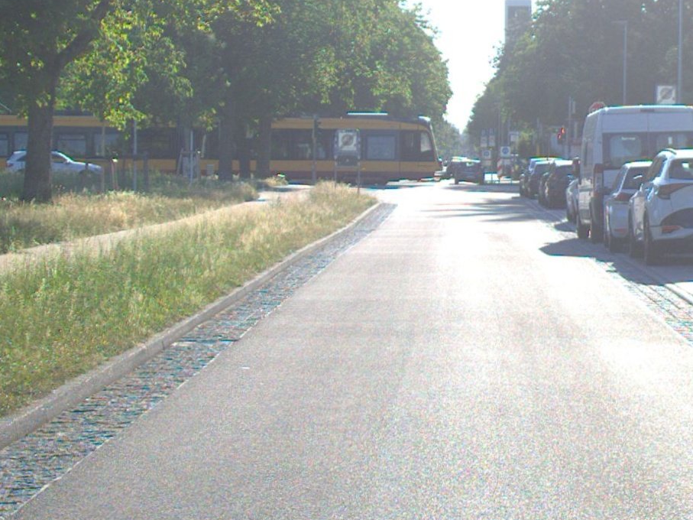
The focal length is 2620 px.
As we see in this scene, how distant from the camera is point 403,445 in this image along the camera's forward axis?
43.7 feet

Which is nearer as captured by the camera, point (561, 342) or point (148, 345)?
point (148, 345)

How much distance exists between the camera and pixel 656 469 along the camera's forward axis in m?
12.4

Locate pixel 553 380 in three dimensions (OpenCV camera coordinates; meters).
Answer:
(1.40, 0.81, 17.67)

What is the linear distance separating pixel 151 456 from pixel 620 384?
17.5 feet

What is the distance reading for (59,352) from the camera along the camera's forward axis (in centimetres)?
1668

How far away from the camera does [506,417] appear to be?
14802 millimetres

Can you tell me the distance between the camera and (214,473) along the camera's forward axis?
12.2 metres

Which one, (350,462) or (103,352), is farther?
(103,352)

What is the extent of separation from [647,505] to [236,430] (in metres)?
3.67

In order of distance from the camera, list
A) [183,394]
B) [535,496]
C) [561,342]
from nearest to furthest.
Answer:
[535,496] < [183,394] < [561,342]

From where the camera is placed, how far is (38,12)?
40592 mm

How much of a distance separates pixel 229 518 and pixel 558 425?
165 inches

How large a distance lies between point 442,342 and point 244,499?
10178 mm

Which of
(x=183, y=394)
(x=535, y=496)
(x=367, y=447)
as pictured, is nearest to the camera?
(x=535, y=496)

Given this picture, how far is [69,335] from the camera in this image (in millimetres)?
18843

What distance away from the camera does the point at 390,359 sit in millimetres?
19522

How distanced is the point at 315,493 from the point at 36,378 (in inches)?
205

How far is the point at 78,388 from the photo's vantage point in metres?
16.1

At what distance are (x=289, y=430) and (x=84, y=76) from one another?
3807 centimetres

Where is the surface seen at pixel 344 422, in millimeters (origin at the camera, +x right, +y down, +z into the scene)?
(-9, 896, 14638)

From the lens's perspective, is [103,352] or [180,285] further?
[180,285]

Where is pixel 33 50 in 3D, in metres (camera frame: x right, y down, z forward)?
(-5.92, -3.95, 49.78)
